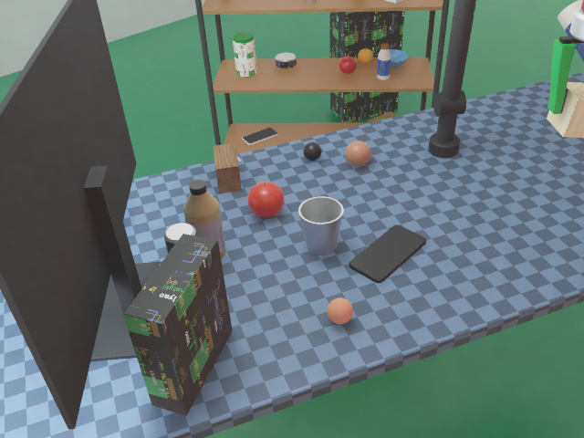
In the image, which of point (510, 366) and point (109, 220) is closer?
point (109, 220)

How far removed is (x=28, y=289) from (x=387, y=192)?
32.21 inches

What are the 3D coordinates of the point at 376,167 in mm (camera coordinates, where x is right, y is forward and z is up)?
(191, 1362, 117)

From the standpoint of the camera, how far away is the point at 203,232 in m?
1.085

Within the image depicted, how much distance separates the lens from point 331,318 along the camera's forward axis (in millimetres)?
984

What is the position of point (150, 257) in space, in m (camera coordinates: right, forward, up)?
(-0.273, 1.154, -0.074)

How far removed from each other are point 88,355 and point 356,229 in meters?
0.576

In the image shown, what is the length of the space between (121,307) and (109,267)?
0.090 meters

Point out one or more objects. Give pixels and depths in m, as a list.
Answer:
- ball [339,310]: 0.975 m
- bottle [204,213]: 1.065 m
- box [181,323]: 0.804 m
- block [227,168]: 1.272 m

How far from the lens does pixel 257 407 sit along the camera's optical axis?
0.885 m

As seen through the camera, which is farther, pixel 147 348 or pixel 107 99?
pixel 107 99

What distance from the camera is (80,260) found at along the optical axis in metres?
0.820

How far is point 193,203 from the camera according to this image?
106.3 cm

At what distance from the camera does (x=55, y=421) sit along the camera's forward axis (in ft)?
2.886

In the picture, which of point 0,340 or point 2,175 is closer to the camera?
point 2,175

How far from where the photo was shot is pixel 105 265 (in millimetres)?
937

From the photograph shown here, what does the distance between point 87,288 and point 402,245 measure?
22.84 inches

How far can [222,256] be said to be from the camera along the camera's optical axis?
114.2 cm
